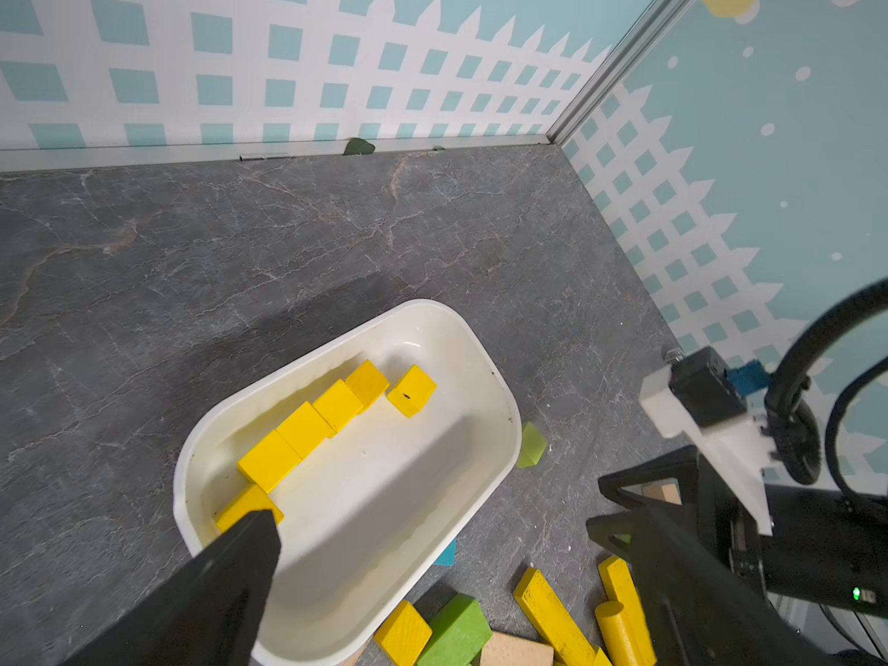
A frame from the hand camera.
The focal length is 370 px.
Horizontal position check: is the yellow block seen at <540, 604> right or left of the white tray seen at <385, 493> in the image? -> right
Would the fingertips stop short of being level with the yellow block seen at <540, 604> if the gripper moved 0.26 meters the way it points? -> no
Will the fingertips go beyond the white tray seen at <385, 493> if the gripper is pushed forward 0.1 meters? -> no
